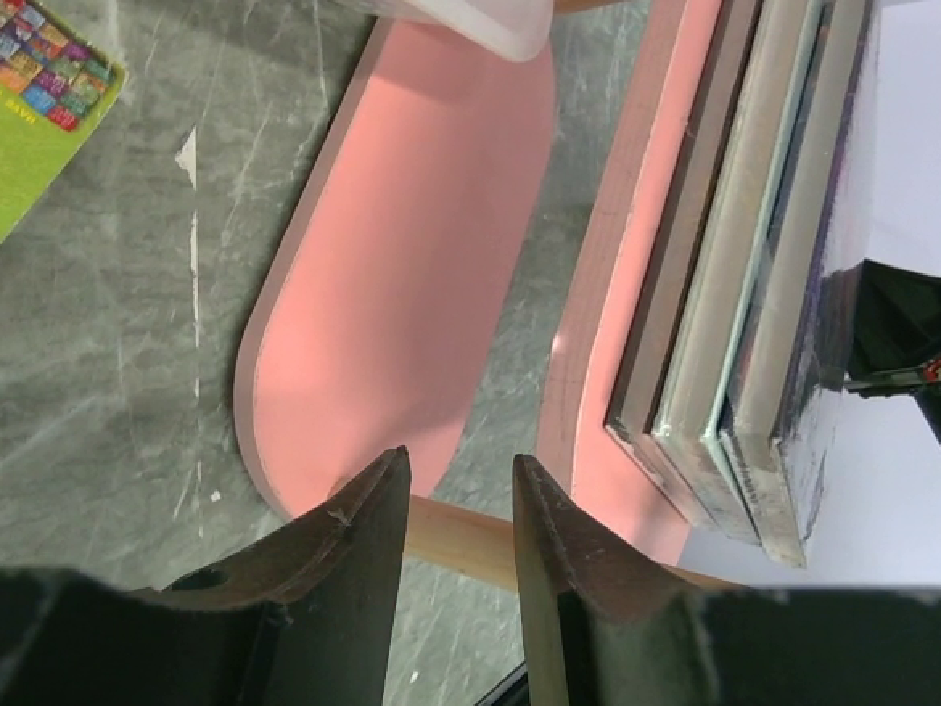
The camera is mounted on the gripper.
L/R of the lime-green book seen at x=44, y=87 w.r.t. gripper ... Left
